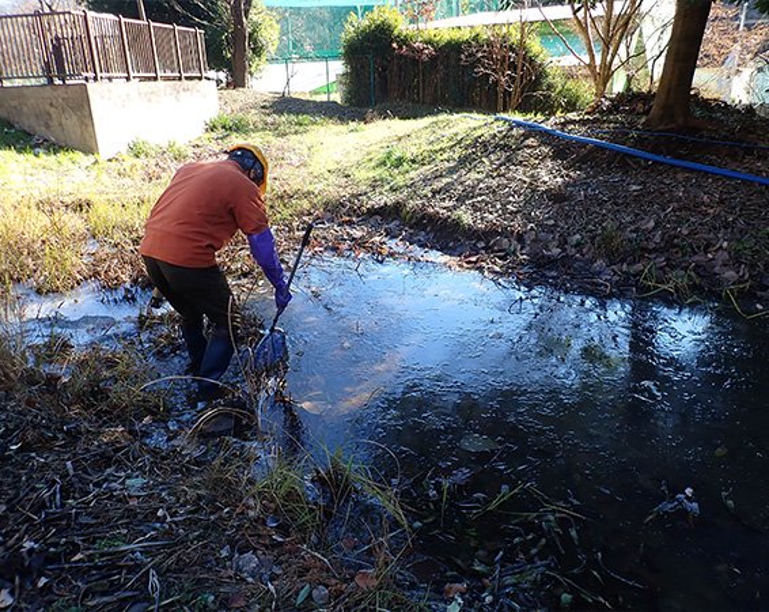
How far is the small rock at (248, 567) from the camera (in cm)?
238.1
